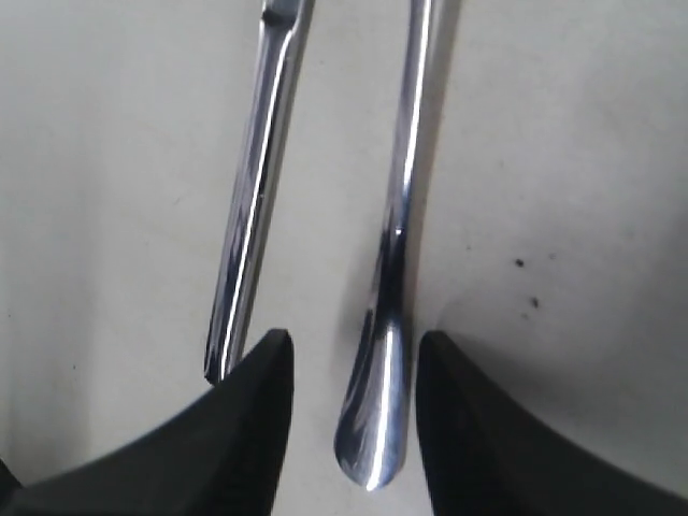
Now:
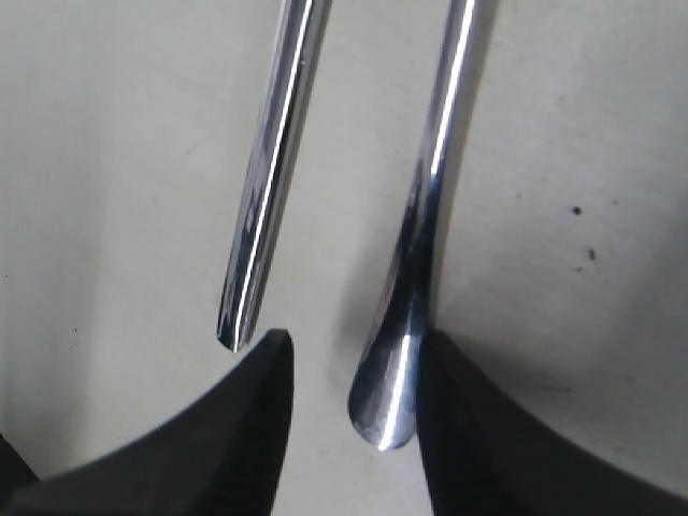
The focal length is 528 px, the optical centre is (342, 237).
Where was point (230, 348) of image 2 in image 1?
hidden
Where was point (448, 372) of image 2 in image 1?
on the gripper
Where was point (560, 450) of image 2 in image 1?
on the gripper
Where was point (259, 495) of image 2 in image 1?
on the gripper
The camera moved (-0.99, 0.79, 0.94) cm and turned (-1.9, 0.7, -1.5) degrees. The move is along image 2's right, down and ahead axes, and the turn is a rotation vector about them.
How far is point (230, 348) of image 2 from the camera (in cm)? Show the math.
In image 1: hidden, so can't triangulate
Estimated depth ≈ 15.5 cm
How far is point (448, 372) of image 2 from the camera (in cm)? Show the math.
In image 1: it moves with the camera, so can't triangulate
Estimated depth ≈ 9.6 cm
